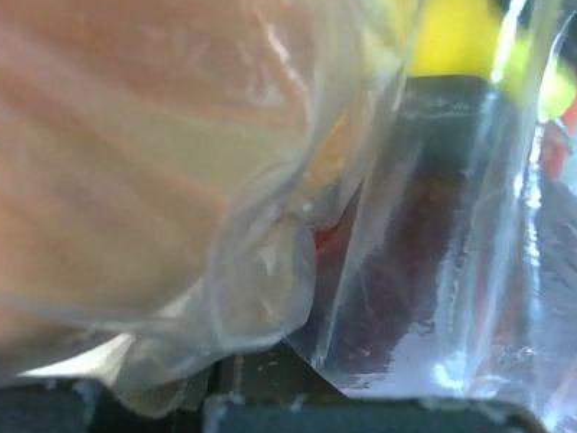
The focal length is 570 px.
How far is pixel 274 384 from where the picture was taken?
0.08 metres

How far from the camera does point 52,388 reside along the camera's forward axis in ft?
0.11

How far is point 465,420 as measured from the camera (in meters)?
0.03

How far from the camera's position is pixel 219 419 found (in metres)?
0.03

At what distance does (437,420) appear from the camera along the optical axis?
0.108 feet

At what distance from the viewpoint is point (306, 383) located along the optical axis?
82 millimetres

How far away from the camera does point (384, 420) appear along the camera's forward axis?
3.3 cm
